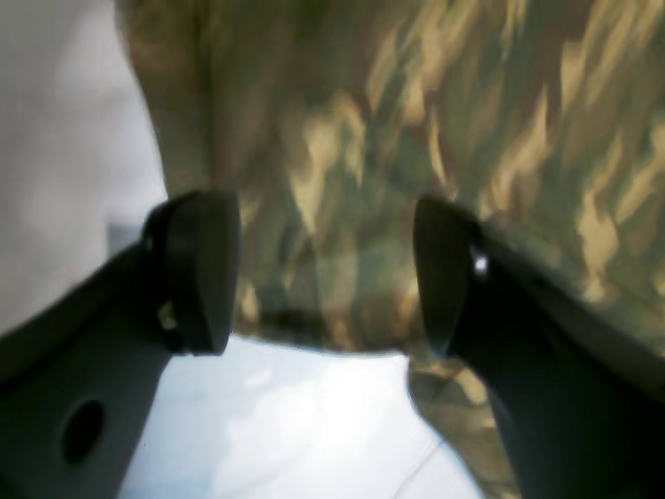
Could you estimate how far the surface at [151, 165] is from the camera? Answer in centimetres. Digits only.
19.5
ok so the surface at [197, 89] and the surface at [381, 427], which one is further away from the camera in this shot
surface at [381, 427]
What's the distance to the surface at [349, 26] from the camera position? Answer in centimetres. Digits only.
19.4
What's the camera depth reading for the surface at [344, 340]? Answer in centimetres. Digits only.
21.8
what is distance of the surface at [362, 123] to the camera
Answer in centimetres. Digits only.
19.5
